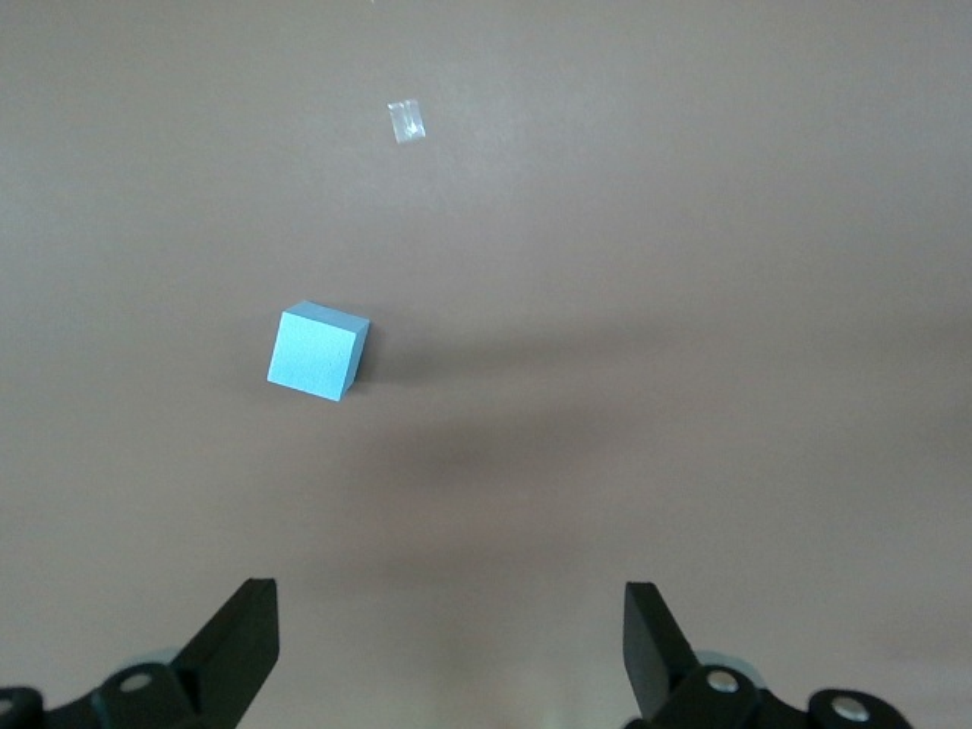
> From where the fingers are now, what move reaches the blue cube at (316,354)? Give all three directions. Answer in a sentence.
Go 13.1cm to the left, 4.8cm up and 31.5cm forward.
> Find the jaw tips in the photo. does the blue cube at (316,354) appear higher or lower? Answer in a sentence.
In the photo, the blue cube at (316,354) appears higher than the jaw tips.
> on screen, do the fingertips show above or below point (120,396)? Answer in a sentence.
The fingertips appear below point (120,396) in the shot.
